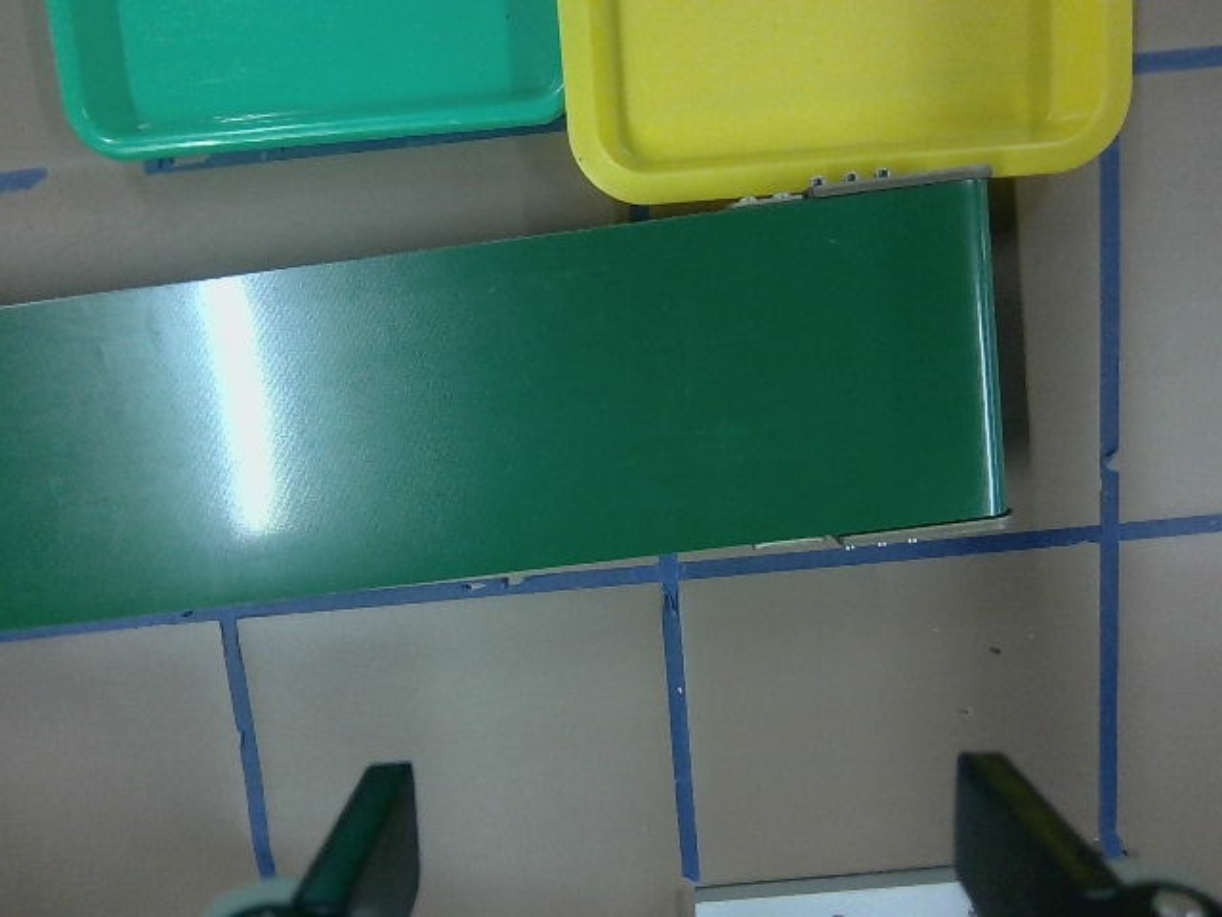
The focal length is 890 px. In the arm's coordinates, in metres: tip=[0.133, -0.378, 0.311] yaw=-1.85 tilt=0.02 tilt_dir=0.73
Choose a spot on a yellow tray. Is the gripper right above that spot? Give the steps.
Yellow tray: pixel (701, 100)
Spot straight below the gripper: (651, 529)
Error right in the image ≈ 0.030 m
Error up in the image ≈ 0.207 m
Image right, in the arm's axes = (cos(yaw), sin(yaw)) = (cos(-1.85), sin(-1.85)) = (-0.276, -0.961)
Image up, in the arm's axes = (-sin(yaw), cos(yaw)) = (0.961, -0.276)
Move = error right × image right + error up × image up = 0.030 × (-0.276, -0.961) + 0.207 × (0.961, -0.276) = (0.191, -0.086) m
Goal = tip + move = (0.133, -0.378) + (0.191, -0.086) = (0.324, -0.464) m
Length of the move = √(0.191² + (-0.086)²) = 0.209 m
Lined up (within 0.02 m)? 0.209 ≥ 0.02, so no
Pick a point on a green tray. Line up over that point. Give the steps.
Green tray: pixel (163, 77)
Spot straight below the gripper: (651, 529)
Error right in the image ≈ -0.240 m
Error up in the image ≈ 0.225 m
Image right, in the arm's axes = (cos(yaw), sin(yaw)) = (cos(-1.85), sin(-1.85)) = (-0.276, -0.961)
Image up, in the arm's axes = (-sin(yaw), cos(yaw)) = (0.961, -0.276)
Move = error right × image right + error up × image up = -0.240 × (-0.276, -0.961) + 0.225 × (0.961, -0.276) = (0.282, 0.169) m
Goal = tip + move = (0.133, -0.378) + (0.282, 0.169) = (0.415, -0.209) m
Length of the move = √(0.282² + 0.169²) = 0.329 m
Lined up before the move (within 0.02 m)? 0.329 ≥ 0.02, so no
